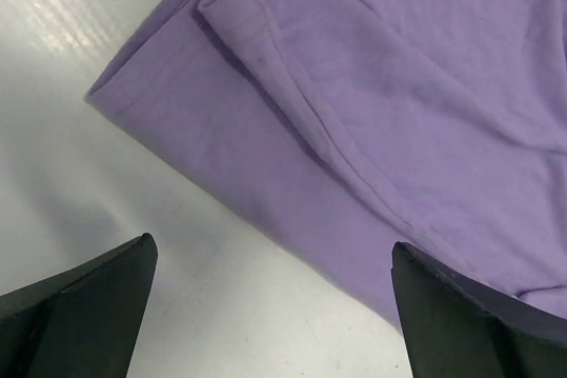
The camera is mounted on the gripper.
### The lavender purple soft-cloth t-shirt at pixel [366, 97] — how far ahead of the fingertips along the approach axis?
0.134 meters or so.

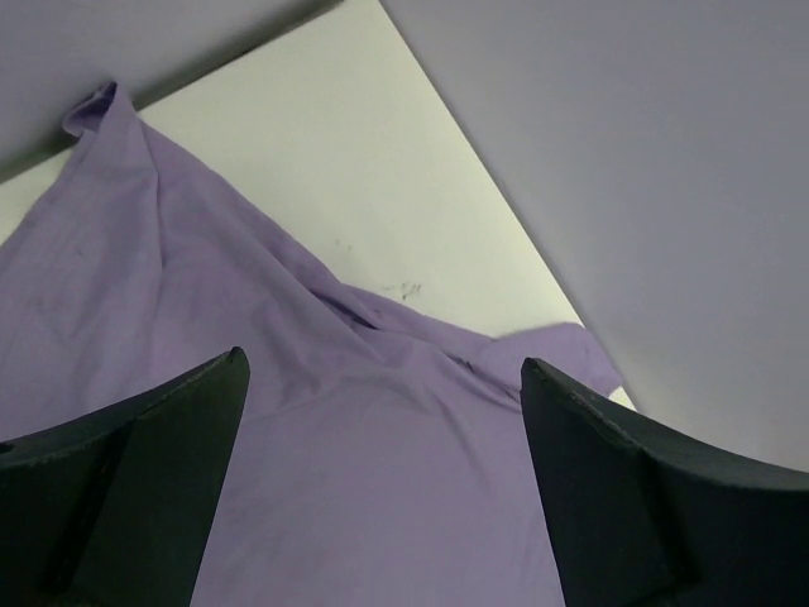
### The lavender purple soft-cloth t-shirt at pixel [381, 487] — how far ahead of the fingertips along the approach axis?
0.075 meters or so.

